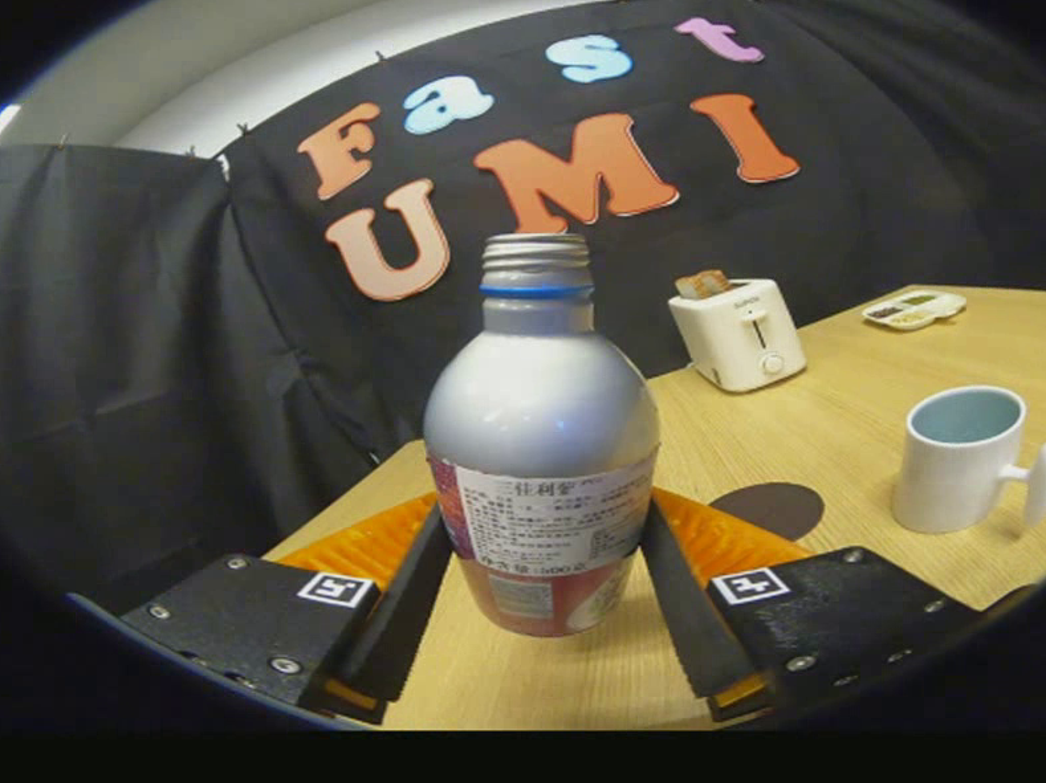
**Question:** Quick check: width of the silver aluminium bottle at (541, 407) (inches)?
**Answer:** 2.3in

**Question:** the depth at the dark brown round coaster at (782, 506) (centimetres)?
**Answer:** 24.7cm

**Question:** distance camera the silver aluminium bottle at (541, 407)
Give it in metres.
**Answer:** 0.096m

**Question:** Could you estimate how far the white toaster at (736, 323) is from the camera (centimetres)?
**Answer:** 46.0cm

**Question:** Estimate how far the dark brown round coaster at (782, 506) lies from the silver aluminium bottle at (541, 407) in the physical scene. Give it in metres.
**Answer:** 0.258m

